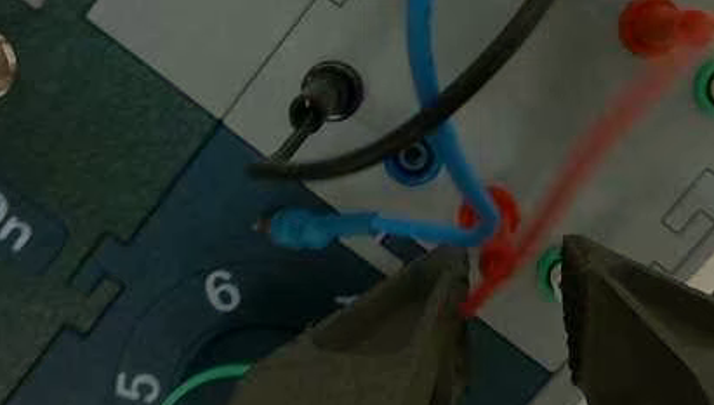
Note to self: check how much farther the surface at (603, 63) is from the camera than the surface at (421, 348).
(a) 0.10 metres
(b) 0.07 metres
(b)
How far away does the surface at (231, 350) sit from the point where this was shot?
(a) 0.11 metres
(b) 0.07 metres
(c) 0.04 metres
(d) 0.18 metres
(d)
Report the depth value at the surface at (400, 329).
(a) 0.06 metres
(b) 0.15 metres
(c) 0.10 metres
(c)
How far is the surface at (367, 252) from where the picture was taken?
(a) 0.04 metres
(b) 0.18 metres
(c) 0.38 metres
(d) 0.08 metres
(b)
Measure the straight-line distance from the surface at (33, 204) to the surface at (421, 348).
(a) 0.26 metres
(b) 0.12 metres
(b)
Depth estimate for the surface at (33, 204), please.
(a) 0.11 metres
(b) 0.18 metres
(b)
What depth would a depth sensor at the camera report for the surface at (346, 390)?
(a) 0.04 metres
(b) 0.02 metres
(c) 0.08 metres
(d) 0.16 metres
(c)
